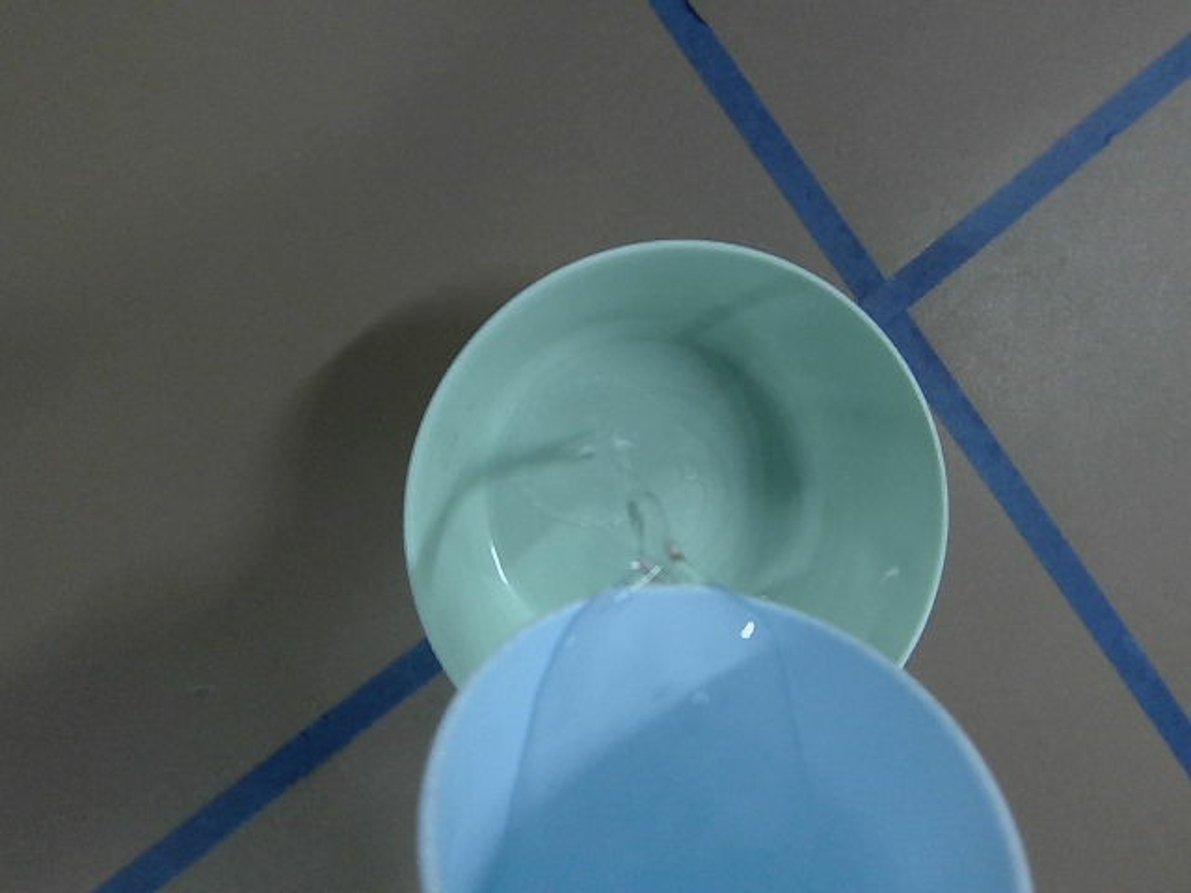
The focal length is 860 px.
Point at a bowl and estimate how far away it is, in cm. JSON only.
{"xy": [693, 400], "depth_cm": 22.1}
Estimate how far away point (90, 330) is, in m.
0.208
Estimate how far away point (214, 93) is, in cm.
21.0
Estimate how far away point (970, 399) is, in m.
0.237
